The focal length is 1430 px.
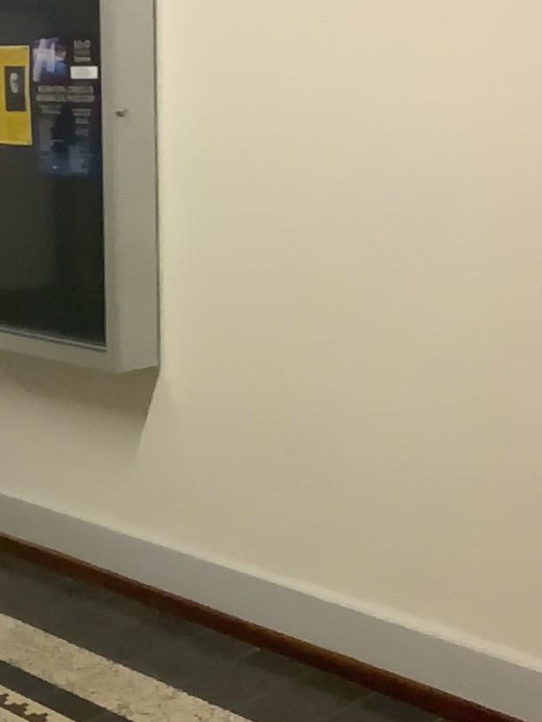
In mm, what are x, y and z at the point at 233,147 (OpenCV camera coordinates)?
(-102, -573, 3833)

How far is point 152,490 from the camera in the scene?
4251 millimetres

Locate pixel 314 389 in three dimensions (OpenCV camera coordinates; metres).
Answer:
(0.11, 0.07, 3.77)

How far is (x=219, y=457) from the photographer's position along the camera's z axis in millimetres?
4045

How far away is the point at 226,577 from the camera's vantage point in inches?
161

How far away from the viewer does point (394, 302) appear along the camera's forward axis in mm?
3538

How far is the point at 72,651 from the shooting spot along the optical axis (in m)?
3.92

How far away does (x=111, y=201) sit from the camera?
399 cm

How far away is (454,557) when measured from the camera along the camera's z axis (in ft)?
11.6

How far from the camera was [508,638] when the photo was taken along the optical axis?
346cm

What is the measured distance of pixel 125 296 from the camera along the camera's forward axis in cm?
402
